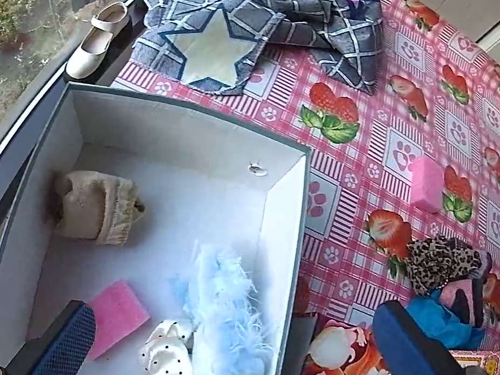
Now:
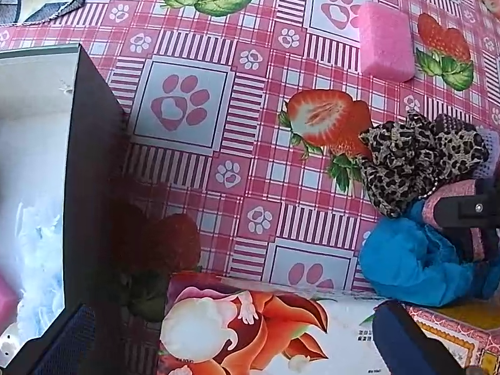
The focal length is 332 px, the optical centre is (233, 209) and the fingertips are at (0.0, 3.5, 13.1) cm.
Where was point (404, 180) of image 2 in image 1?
[432, 275]
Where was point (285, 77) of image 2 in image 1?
[368, 198]
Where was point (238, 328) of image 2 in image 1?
[356, 348]
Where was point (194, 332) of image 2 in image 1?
[332, 348]
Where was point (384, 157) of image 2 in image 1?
[422, 260]
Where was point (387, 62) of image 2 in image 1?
[425, 198]
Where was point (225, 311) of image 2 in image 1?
[350, 336]
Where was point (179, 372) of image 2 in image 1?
out of view
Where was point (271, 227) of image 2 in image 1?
[351, 295]
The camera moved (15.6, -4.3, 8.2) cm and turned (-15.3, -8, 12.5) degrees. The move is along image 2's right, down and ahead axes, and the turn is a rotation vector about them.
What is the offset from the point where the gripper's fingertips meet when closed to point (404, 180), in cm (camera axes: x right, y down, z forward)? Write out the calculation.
Same point in image 1: (432, 275)
Lens distortion: too large to triangulate
Depth: about 21.4 cm
Right of the camera: about 12.2 cm
Down from the camera: about -2.0 cm
Offset = (right, down, depth) - fingertips = (12.2, -2.0, 21.4) - (0.0, 3.5, 13.1) = (12.2, -5.5, 8.3) cm
Would the fingertips close on that exact spot? no
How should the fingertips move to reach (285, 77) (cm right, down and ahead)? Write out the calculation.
Same point in image 1: (368, 198)
Lens distortion: too large to triangulate
Depth: about 25.0 cm
Right of the camera: about 4.2 cm
Down from the camera: about -10.6 cm
Offset = (right, down, depth) - fingertips = (4.2, -10.6, 25.0) - (0.0, 3.5, 13.1) = (4.2, -14.1, 11.9) cm
Would the fingertips close on that exact spot? no
